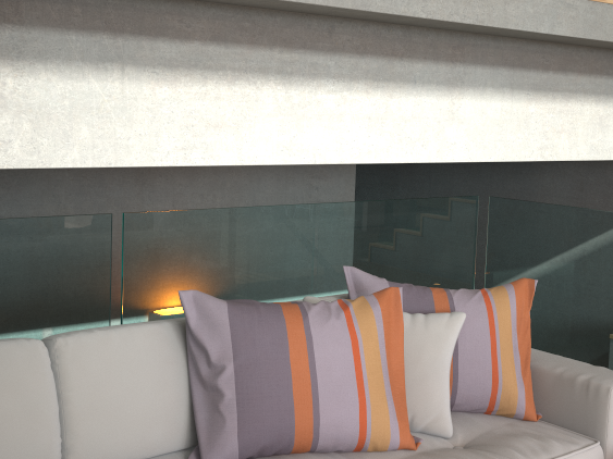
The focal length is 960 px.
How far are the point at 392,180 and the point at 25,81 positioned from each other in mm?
5861

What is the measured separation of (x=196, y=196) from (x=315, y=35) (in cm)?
193

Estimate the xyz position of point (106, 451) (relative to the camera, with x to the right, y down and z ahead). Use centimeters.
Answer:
(-56, 62, 274)

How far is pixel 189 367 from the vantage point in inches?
115

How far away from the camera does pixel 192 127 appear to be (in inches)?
132

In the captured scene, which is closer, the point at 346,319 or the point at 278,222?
the point at 346,319

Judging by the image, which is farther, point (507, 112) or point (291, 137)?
point (507, 112)

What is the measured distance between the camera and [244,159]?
11.5ft

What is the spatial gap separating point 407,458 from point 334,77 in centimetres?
155

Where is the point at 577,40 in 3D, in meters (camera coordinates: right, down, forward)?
(1.26, -0.88, 4.39)

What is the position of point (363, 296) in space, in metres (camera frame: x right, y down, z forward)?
(0.18, 0.21, 3.03)

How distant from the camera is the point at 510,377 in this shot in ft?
10.5

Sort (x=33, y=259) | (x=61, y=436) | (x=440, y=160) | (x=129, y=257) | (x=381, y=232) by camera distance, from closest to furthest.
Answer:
(x=61, y=436) → (x=33, y=259) → (x=129, y=257) → (x=440, y=160) → (x=381, y=232)

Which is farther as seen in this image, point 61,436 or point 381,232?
point 381,232

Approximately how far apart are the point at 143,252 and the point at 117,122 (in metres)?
0.84

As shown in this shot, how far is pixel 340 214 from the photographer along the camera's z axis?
452cm

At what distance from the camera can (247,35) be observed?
3460 mm

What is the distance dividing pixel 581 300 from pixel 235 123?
2141mm

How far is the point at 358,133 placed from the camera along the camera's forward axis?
152 inches

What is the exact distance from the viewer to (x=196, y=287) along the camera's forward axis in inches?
160

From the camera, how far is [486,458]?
2.87 metres

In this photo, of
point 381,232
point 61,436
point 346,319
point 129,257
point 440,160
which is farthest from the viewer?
point 381,232

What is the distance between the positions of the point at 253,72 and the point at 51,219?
934mm
